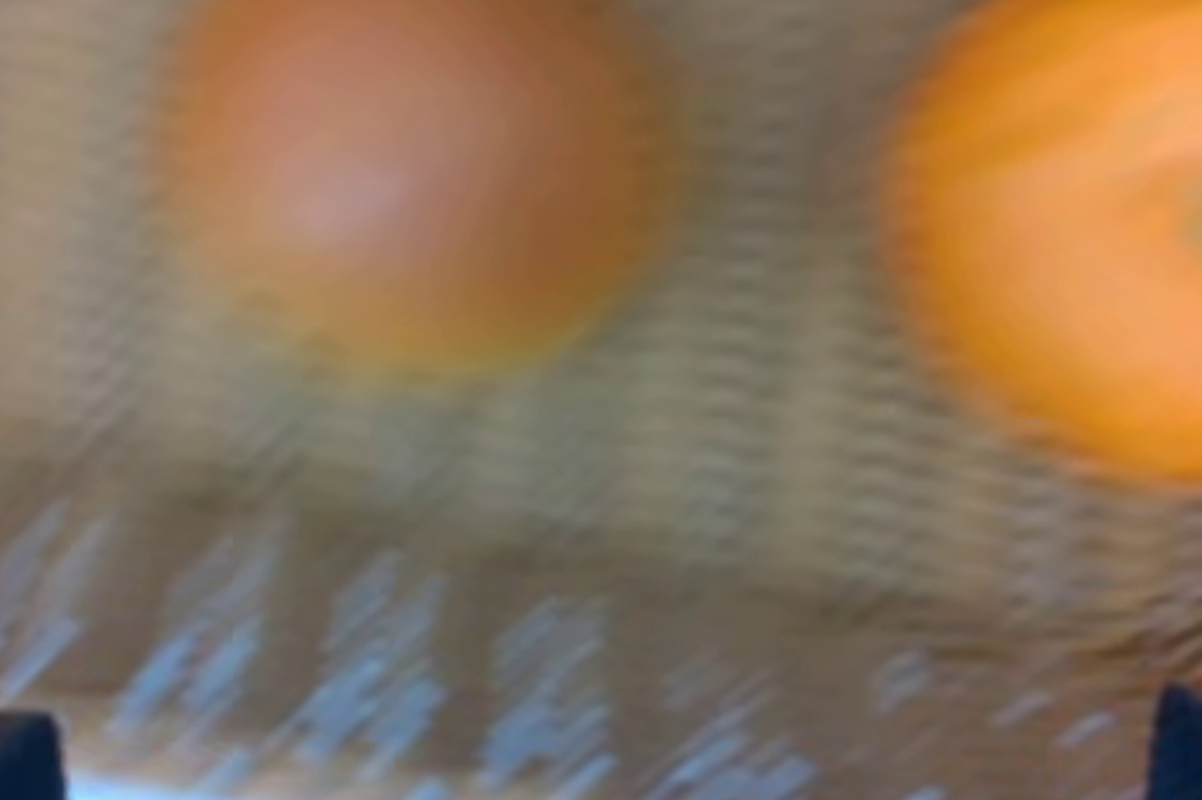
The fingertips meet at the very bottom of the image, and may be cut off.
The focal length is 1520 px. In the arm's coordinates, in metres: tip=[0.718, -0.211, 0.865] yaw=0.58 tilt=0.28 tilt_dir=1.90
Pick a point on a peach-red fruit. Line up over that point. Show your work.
Peach-red fruit: pixel (408, 137)
Spot straight below the gripper: (524, 474)
Gap right in the image ≈ -0.016 m
Gap up in the image ≈ 0.054 m
Image right, in the arm's axes = (cos(yaw), sin(yaw)) = (cos(0.58), sin(0.58)) = (0.836, 0.548)
Image up, in the arm's axes = (-sin(yaw), cos(yaw)) = (-0.548, 0.836)
Move = gap right · image right + gap up · image up = -0.016 · (0.836, 0.548) + 0.054 · (-0.548, 0.836) = (-0.043, 0.036) m
Goal = tip + move = (0.718, -0.211) + (-0.043, 0.036) = (0.675, -0.175) m
Length of the move = √((-0.043)² + 0.036²) = 0.056 m
Lined up before the move (within 0.02 m)? 0.056 ≥ 0.02, so no
